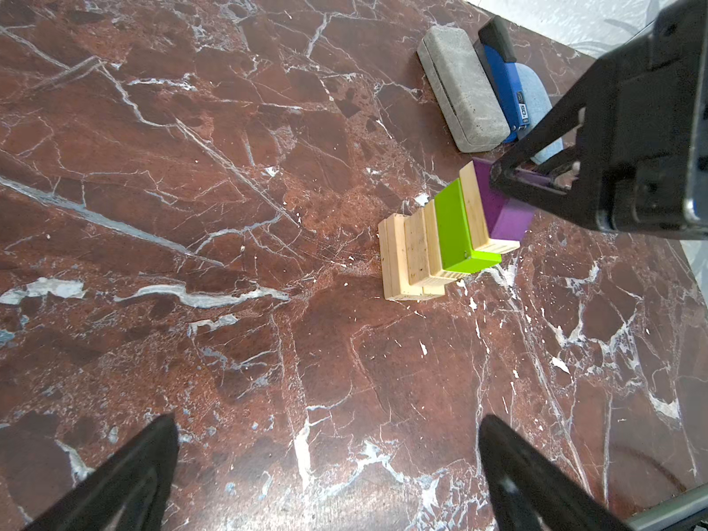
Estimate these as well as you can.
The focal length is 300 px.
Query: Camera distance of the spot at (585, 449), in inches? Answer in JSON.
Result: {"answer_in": 13.8}
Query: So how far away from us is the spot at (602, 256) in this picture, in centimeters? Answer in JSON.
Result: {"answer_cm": 47.2}
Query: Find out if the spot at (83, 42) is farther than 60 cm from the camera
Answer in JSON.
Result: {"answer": false}
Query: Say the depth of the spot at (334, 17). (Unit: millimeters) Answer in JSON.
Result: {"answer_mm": 379}
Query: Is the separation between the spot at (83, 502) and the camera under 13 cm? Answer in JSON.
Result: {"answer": true}
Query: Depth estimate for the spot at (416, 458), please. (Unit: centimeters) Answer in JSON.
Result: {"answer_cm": 26.5}
